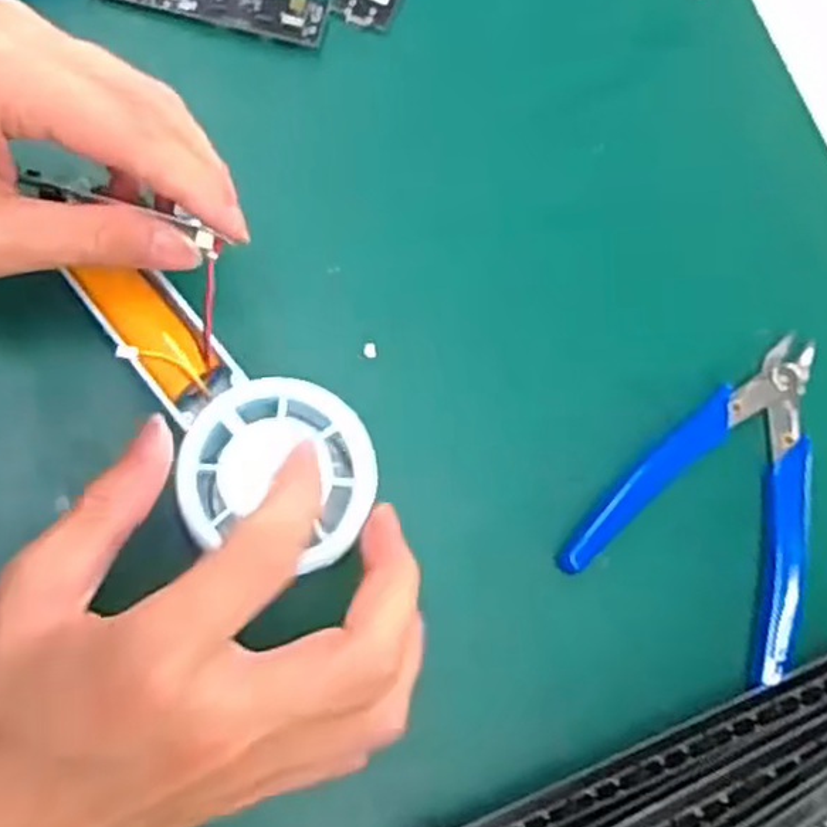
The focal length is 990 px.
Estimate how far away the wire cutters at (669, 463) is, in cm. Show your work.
Opposite edges: (778, 339), (778, 682)
Real size ~ 11.9 cm
Size in the image = 682 - 339 = 343 px
Distance from the camera = focal length * real size / size in the image = 990 * 11.9 / 343 = 34.3 cm
